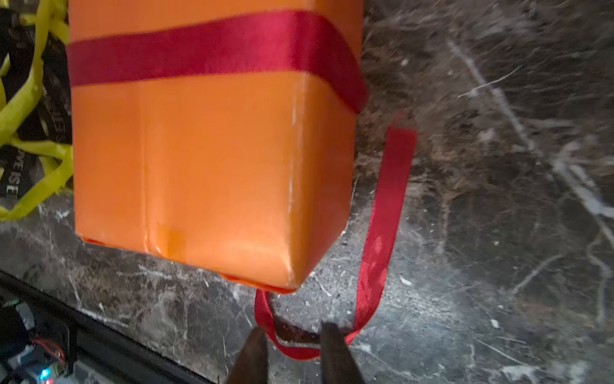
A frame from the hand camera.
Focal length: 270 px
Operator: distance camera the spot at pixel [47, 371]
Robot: 327 mm.
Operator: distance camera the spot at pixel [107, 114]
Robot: 131 mm.
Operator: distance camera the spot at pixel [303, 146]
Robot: 102 mm.
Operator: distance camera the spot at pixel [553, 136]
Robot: 166 mm.
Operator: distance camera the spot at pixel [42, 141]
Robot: 298 mm.
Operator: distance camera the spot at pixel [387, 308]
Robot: 208 mm.
